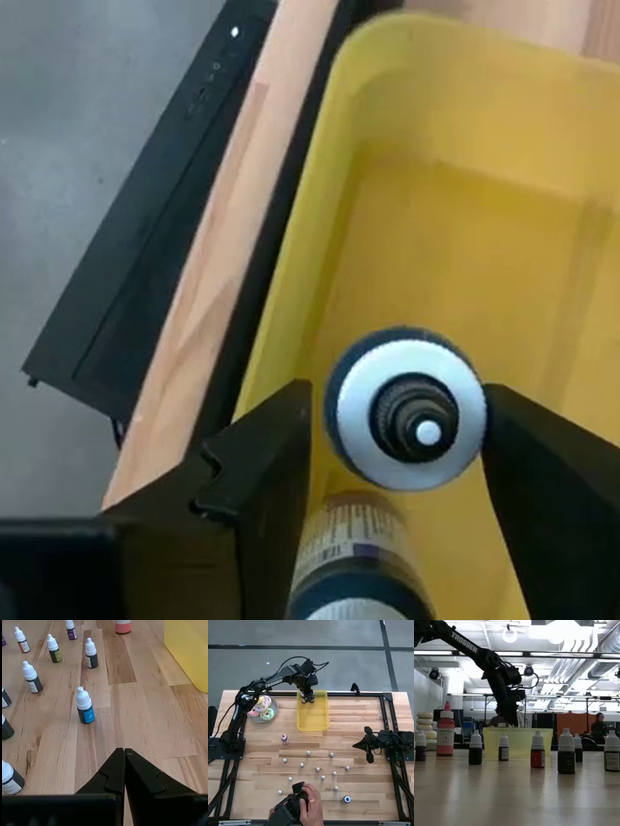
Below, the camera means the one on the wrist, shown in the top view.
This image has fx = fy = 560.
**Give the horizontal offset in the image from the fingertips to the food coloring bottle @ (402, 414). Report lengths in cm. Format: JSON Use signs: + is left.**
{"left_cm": 0.2}

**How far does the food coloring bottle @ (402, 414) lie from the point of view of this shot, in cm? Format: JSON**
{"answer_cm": 9.3}

